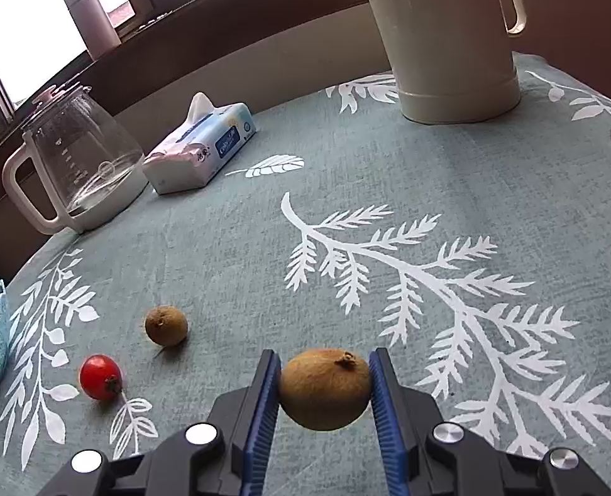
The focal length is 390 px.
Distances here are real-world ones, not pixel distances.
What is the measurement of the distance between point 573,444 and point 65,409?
297 mm

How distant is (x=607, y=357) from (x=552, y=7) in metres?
0.64

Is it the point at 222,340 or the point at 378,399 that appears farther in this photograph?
the point at 222,340

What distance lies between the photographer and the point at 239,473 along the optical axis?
70 millimetres

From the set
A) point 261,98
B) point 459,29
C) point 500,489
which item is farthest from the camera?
point 261,98

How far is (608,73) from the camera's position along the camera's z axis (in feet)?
1.64

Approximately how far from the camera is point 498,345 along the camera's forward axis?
143 millimetres

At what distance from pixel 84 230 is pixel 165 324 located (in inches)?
14.81

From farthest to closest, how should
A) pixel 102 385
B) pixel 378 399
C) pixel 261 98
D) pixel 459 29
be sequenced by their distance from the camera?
pixel 261 98, pixel 459 29, pixel 102 385, pixel 378 399

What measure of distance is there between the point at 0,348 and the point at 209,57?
0.53 m

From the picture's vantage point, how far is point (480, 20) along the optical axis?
26.2cm

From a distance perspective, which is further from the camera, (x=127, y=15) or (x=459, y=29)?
(x=127, y=15)

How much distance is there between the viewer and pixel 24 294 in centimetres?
40.9

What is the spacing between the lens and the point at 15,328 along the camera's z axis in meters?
0.35

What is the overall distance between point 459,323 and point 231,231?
0.20 meters

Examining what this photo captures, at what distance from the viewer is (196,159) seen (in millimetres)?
400

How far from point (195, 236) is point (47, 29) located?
2.736 ft

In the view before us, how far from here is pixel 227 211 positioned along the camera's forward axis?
1.075 ft

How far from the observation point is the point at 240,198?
0.34 m

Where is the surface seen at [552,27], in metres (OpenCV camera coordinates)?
(0.414, -0.384, 0.483)

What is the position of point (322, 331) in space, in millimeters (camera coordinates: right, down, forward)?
(8, 42, 190)

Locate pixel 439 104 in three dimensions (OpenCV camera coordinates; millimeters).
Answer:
(118, -129, 314)

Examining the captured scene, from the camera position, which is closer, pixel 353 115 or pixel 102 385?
pixel 102 385
